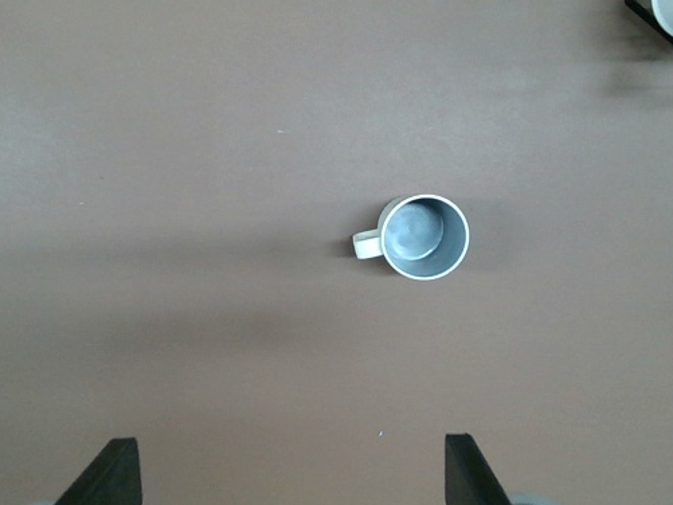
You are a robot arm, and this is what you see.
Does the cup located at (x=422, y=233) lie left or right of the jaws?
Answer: right
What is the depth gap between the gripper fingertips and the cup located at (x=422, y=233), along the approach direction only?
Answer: 0.429 meters
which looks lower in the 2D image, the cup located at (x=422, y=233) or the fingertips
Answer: the fingertips
